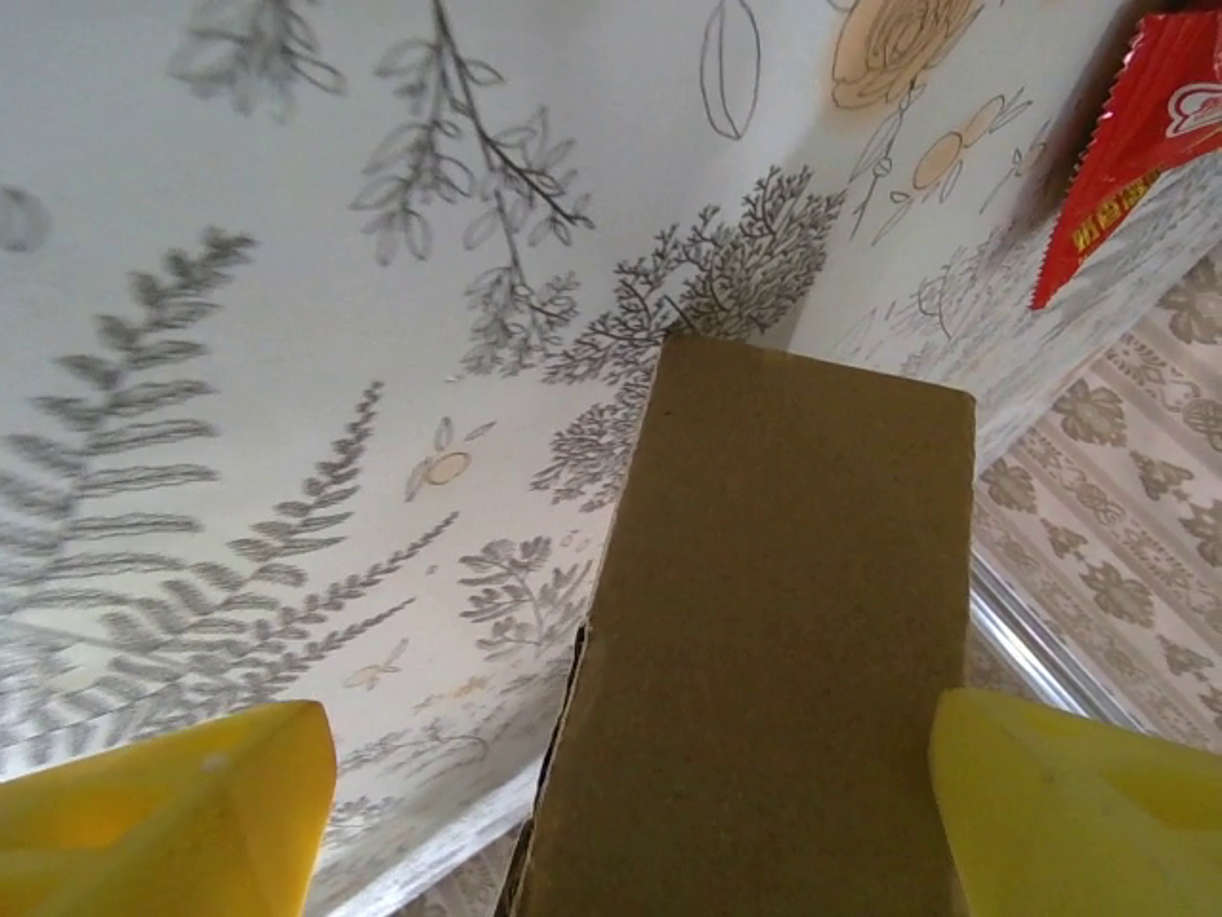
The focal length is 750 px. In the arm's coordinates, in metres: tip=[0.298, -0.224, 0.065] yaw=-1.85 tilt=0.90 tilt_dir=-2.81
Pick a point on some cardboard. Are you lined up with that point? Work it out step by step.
Cardboard: pixel (736, 768)
Going straight down, the gripper lands at: (631, 732)
Offset right in the image ≈ 0.008 m
Offset up in the image ≈ -0.003 m
Image right, in the arm's axes = (cos(yaw), sin(yaw)) = (cos(-1.85), sin(-1.85)) = (-0.276, -0.961)
Image up, in the arm's axes = (-sin(yaw), cos(yaw)) = (0.961, -0.276)
Move = offset right × image right + offset up × image up = 0.008 × (-0.276, -0.961) + (-0.003) × (0.961, -0.276) = (-0.005, -0.007) m
New position = tip + move = (0.298, -0.224) + (-0.005, -0.007) = (0.293, -0.231) m
Length of the move = √((-0.005)² + (-0.007)²) = 0.009 m
Lined up (within 0.02 m)? 0.009 < 0.02, so yes
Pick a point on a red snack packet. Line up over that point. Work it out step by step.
Red snack packet: pixel (1159, 123)
Going straight down, the gripper lands at: (631, 732)
Offset right in the image ≈ 0.148 m
Offset up in the image ≈ -0.004 m
Image right, in the arm's axes = (cos(yaw), sin(yaw)) = (cos(-1.85), sin(-1.85)) = (-0.276, -0.961)
Image up, in the arm's axes = (-sin(yaw), cos(yaw)) = (0.961, -0.276)
Move = offset right × image right + offset up × image up = 0.148 × (-0.276, -0.961) + (-0.004) × (0.961, -0.276) = (-0.045, -0.141) m
New position = tip + move = (0.298, -0.224) + (-0.045, -0.141) = (0.253, -0.365) m
Length of the move = √((-0.045)² + (-0.141)²) = 0.148 m
Lined up already (within 0.02 m)? 0.148 ≥ 0.02, so no
